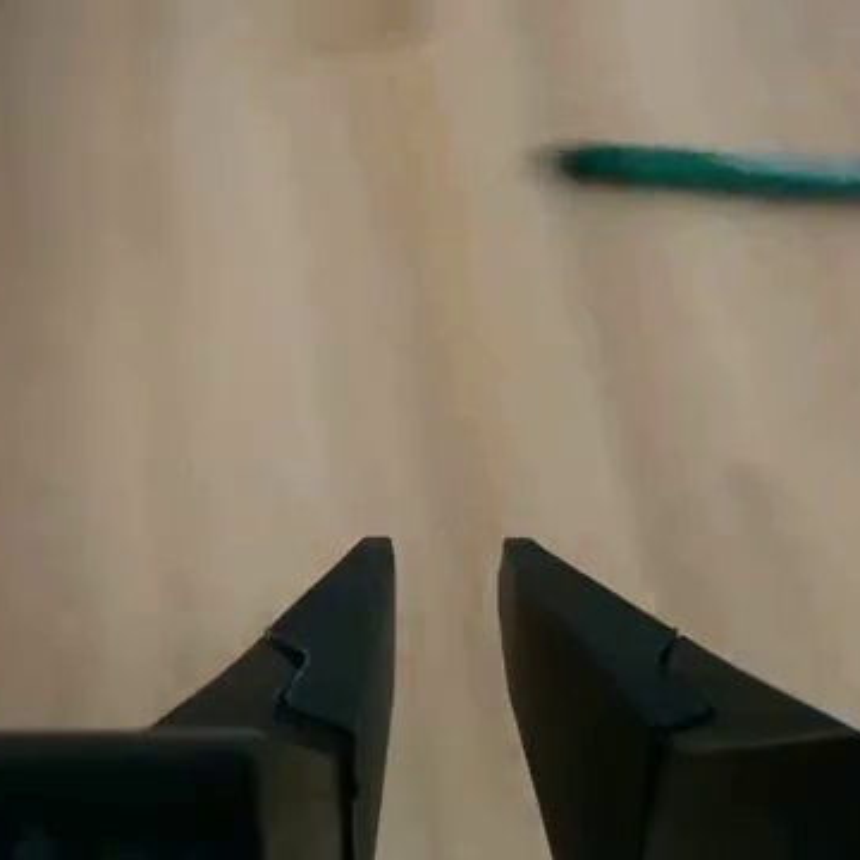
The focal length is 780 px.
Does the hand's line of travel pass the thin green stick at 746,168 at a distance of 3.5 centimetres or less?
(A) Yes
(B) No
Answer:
B
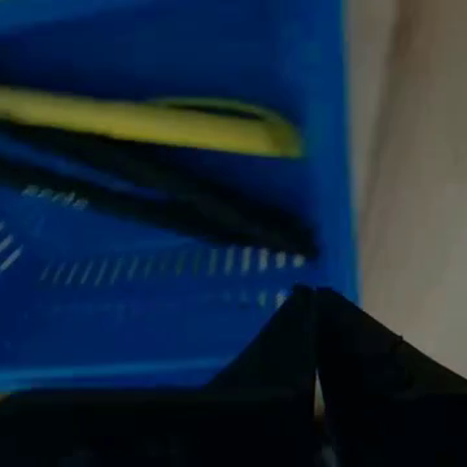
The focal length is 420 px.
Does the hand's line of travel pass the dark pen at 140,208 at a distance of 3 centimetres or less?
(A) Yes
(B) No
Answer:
B
